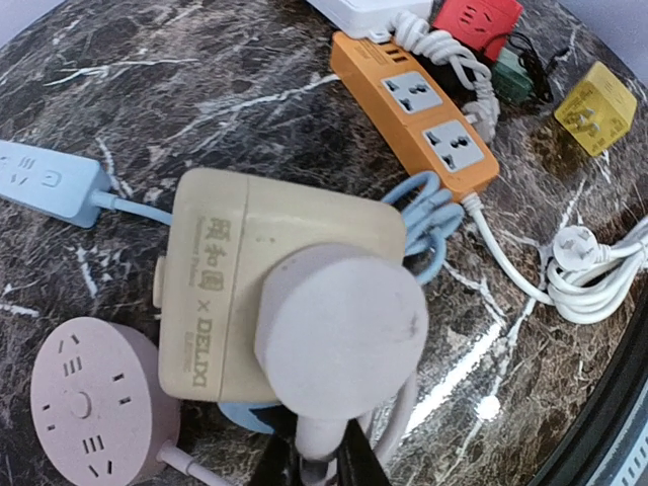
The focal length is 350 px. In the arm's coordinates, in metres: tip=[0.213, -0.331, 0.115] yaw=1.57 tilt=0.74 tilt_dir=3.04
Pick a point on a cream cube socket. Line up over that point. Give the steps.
Cream cube socket: at (239, 223)
Spot straight below the gripper: (323, 428)
Gap right in the picture: about -0.020 m
Gap up in the picture: about 0.049 m
Picture right, in the arm's axes = (cos(yaw), sin(yaw)) = (cos(1.57), sin(1.57)) = (0.001, 1.000)
Picture up, in the arm's axes = (-sin(yaw), cos(yaw)) = (-1.000, 0.001)
Move = gap right * picture right + gap up * picture up = -0.020 * (0.001, 1.000) + 0.049 * (-1.000, 0.001) = (-0.049, -0.020) m
Goal = tip + move = (0.213, -0.331) + (-0.049, -0.020) = (0.164, -0.351) m
Length of the move = sqrt((-0.049)^2 + (-0.020)^2) = 0.053 m
Already lined up (within 0.02 m)? 0.053 >= 0.02, so no
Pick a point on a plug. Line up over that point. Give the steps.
Plug: at (53, 182)
Spot straight below the gripper: (323, 428)
Gap right in the picture: about -0.174 m
Gap up in the picture: about 0.123 m
Picture right, in the arm's axes = (cos(yaw), sin(yaw)) = (cos(1.57), sin(1.57)) = (0.001, 1.000)
Picture up, in the arm's axes = (-sin(yaw), cos(yaw)) = (-1.000, 0.001)
Move = gap right * picture right + gap up * picture up = -0.174 * (0.001, 1.000) + 0.123 * (-1.000, 0.001) = (-0.123, -0.174) m
Goal = tip + move = (0.213, -0.331) + (-0.123, -0.174) = (0.090, -0.505) m
Length of the move = sqrt((-0.123)^2 + (-0.174)^2) = 0.213 m
Already lined up (within 0.02 m)? 0.213 >= 0.02, so no
